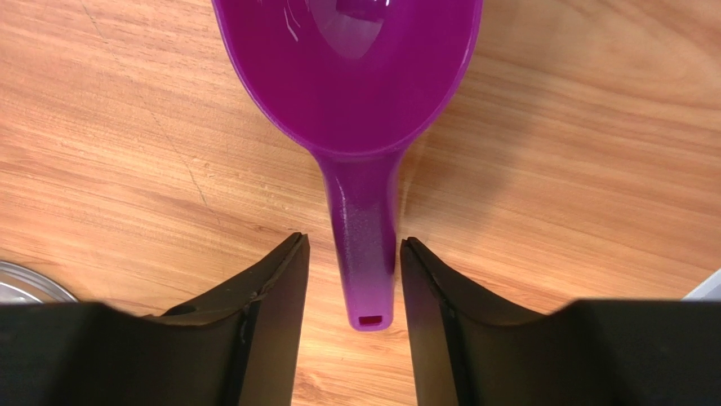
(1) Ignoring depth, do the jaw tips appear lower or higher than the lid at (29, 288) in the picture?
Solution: higher
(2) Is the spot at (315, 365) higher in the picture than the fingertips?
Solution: no
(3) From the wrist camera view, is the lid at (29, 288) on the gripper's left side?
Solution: yes
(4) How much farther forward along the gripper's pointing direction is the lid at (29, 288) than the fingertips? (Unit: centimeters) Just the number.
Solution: 1.5
